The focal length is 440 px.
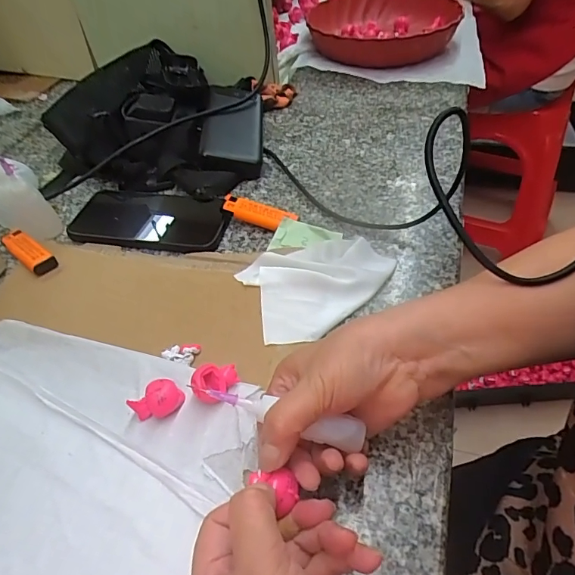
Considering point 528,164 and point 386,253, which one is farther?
point 528,164

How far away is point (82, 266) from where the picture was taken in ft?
1.417

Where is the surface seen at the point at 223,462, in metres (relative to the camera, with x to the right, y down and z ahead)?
(-0.041, 0.112, 0.283)

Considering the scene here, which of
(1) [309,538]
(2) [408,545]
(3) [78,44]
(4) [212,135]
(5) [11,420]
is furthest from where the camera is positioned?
(3) [78,44]

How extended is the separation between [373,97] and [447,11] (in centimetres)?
26.6

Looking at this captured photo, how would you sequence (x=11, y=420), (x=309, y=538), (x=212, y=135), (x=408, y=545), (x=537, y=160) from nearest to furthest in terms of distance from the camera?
(x=309, y=538), (x=408, y=545), (x=11, y=420), (x=212, y=135), (x=537, y=160)

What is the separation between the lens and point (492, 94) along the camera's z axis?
3.240 ft

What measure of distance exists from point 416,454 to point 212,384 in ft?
0.469

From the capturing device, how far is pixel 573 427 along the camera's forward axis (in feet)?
0.667

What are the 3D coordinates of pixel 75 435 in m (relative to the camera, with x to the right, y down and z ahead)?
(-0.143, 0.100, 0.298)

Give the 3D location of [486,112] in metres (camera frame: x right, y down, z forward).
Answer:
(0.488, -0.431, 1.087)

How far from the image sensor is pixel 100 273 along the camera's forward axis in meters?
0.425

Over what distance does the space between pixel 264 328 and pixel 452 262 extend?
0.605 ft

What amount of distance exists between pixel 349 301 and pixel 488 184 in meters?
1.147

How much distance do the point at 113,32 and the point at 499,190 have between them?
112.3 centimetres

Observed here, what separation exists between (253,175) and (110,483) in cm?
36.2

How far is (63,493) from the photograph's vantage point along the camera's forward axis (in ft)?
0.890

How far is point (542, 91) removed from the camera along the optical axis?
1.008 m

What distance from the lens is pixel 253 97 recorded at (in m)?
0.597

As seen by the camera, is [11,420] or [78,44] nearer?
[11,420]

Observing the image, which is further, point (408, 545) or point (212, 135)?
point (212, 135)

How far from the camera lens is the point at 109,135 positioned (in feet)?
1.690

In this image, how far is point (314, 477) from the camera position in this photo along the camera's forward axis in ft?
0.796
